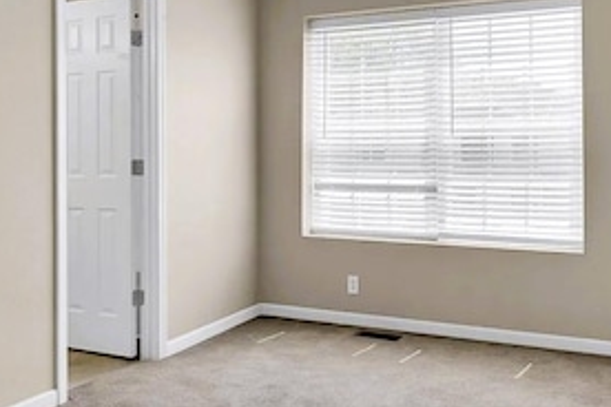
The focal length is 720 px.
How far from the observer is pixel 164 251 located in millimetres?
4311

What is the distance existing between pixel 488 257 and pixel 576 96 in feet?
3.72

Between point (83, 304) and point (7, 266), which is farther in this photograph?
point (83, 304)

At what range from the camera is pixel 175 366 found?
420 cm

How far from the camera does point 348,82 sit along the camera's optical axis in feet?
16.3

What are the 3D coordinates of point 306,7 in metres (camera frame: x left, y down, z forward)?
(-0.02, -1.37, 4.97)

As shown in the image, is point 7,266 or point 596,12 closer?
point 7,266

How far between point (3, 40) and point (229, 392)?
1.98 metres

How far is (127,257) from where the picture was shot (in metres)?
4.31

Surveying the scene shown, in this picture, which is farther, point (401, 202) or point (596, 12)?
point (401, 202)

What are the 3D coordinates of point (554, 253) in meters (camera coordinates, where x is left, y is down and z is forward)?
(-1.51, 0.30, 4.25)

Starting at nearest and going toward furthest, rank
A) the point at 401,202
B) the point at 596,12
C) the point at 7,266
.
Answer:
the point at 7,266, the point at 596,12, the point at 401,202

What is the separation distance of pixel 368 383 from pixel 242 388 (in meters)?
0.65

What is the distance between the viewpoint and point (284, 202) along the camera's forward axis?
5.16 m

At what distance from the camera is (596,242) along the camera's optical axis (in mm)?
4113

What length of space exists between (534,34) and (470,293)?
1669 millimetres

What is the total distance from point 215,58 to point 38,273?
1.86m

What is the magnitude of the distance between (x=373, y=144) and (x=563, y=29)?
1455 mm

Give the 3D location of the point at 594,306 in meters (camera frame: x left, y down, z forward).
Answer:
(-1.71, 0.60, 4.15)

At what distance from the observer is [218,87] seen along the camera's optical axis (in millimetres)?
4751

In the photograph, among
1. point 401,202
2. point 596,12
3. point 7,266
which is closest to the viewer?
point 7,266

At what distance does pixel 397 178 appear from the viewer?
4.82 meters

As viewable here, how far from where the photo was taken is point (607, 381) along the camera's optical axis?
3.70m
